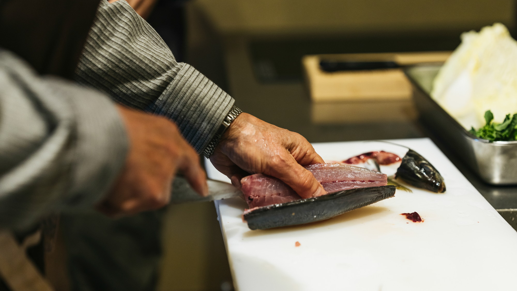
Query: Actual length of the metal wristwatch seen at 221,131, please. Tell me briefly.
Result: Best guess, 7 centimetres.
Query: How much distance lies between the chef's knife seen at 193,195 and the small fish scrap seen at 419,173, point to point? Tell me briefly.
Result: About 29 centimetres.
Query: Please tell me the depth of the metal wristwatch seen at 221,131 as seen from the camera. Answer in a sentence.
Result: The metal wristwatch seen at 221,131 sits about 66 centimetres away.
